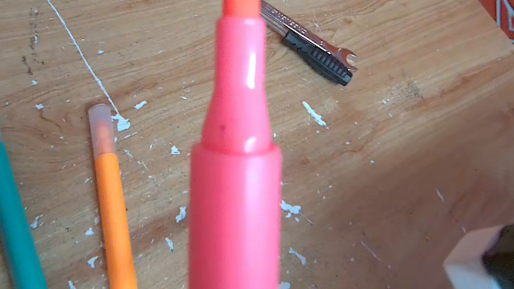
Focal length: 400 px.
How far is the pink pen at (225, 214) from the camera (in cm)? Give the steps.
Actual span ≈ 1.5 cm
Opposite edges: (189, 214), (279, 215)
Span in the image = √((279 - 189)² + (215 - 214)²) = 90 px
Depth = focal length · actual span / span in the image = 400 · 1.5 / 90 = 6.7 cm
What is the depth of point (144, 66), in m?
0.326
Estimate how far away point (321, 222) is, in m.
0.316
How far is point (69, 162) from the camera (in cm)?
27.1
